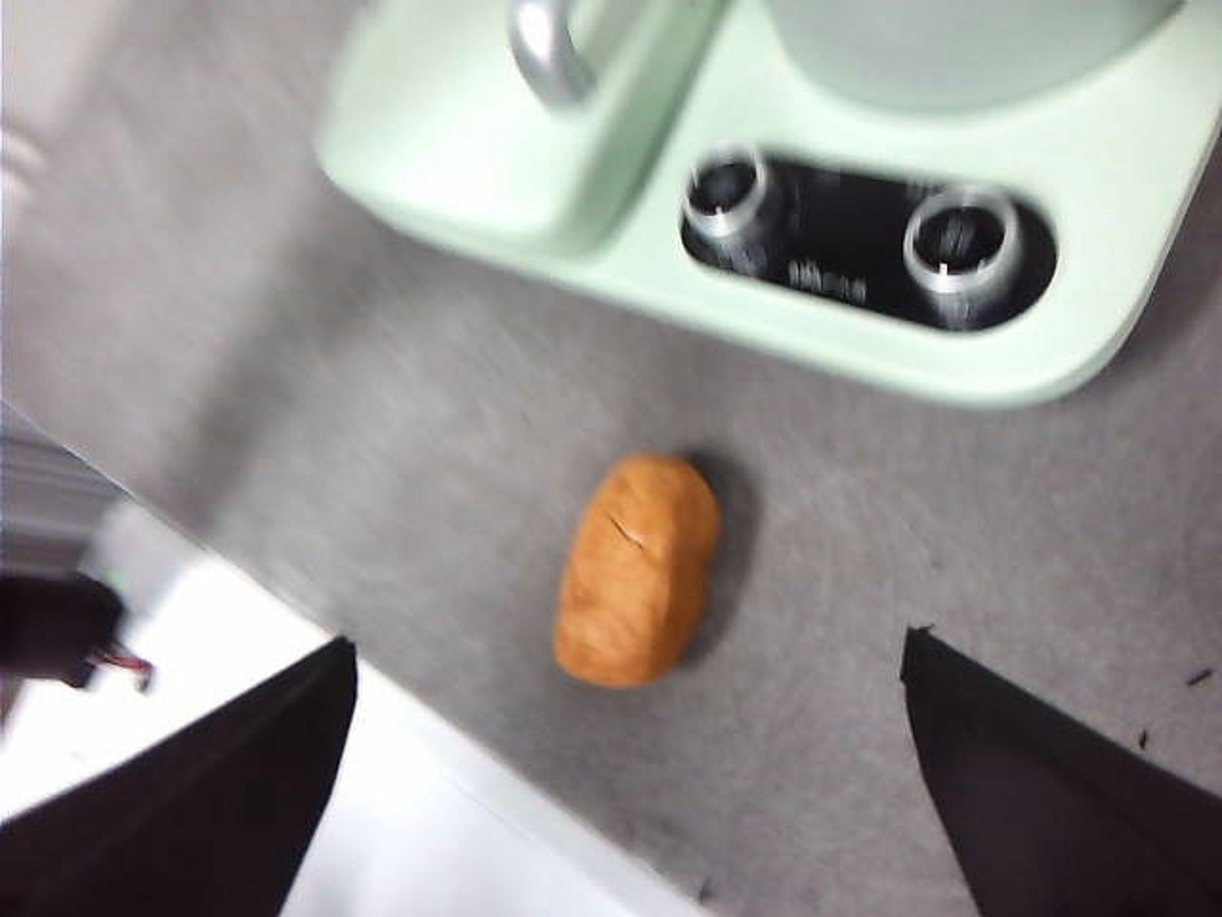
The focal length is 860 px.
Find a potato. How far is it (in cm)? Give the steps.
Position in the image: (634, 587)
Edges: (614, 686), (660, 457)
Size in pixels = √((660 - 614)² + (686 - 457)²) = 234 px
True size ≈ 8.8 cm
Distance = focal length × true size / size in pixels = 860 × 8.8 / 234 = 32.3 cm
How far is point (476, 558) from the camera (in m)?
0.41
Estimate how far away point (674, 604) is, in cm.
32.1
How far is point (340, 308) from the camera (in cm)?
49.6
